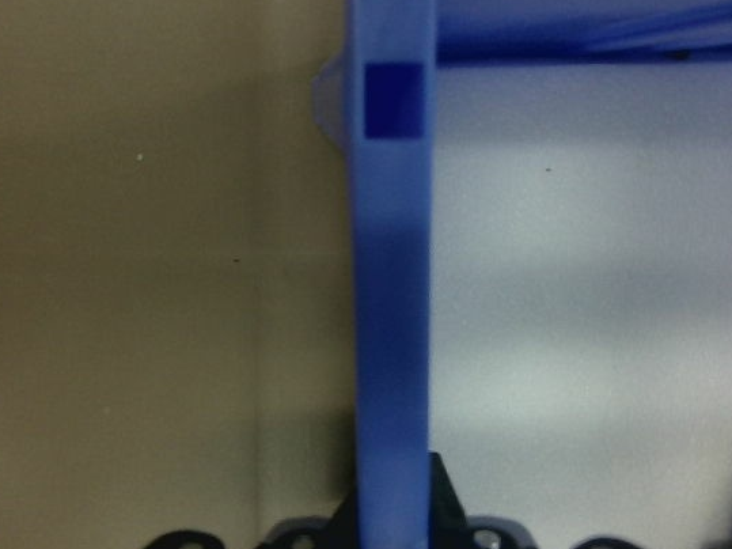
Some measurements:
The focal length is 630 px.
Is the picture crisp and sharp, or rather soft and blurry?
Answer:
Rather soft and blurry
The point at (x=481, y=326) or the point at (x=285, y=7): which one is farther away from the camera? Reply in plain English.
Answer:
The point at (x=481, y=326) is more distant.
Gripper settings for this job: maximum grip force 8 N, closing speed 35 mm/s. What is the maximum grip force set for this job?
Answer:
The maximum grip force is 8 N.
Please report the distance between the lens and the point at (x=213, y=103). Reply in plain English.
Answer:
About 212 mm from the camera.
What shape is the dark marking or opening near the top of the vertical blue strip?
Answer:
Roughly square
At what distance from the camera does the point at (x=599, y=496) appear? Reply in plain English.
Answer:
Approximately 258 mm.
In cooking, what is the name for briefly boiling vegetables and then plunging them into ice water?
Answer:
Blanching
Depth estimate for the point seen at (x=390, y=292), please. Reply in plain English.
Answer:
Depth: 103 mm.
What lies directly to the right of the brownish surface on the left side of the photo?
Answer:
A vertical blue bar is directly to the right of the brownish surface.
